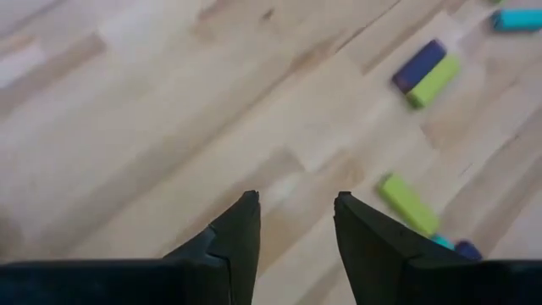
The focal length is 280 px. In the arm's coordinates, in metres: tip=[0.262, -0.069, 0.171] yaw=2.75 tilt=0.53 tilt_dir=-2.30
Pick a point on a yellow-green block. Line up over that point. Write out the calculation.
Yellow-green block: pixel (398, 193)
Going straight down, the gripper lands at: (250, 198)
Error right in the picture ≈ 0.160 m
Error up in the picture ≈ 0.005 m
Picture right, in the arm's axes = (cos(yaw), sin(yaw)) = (cos(2.75), sin(2.75)) = (-0.924, 0.382)
Picture up, in the arm's axes = (-sin(yaw), cos(yaw)) = (-0.382, -0.924)
Move = error right × picture right + error up × picture up = 0.160 × (-0.924, 0.382) + 0.005 × (-0.382, -0.924) = (-0.150, 0.057) m
Goal = tip + move = (0.262, -0.069) + (-0.150, 0.057) = (0.112, -0.012) m
Length of the move = √((-0.150)² + 0.057²) = 0.160 m
Already lined up (within 0.02 m)? 0.160 ≥ 0.02, so no
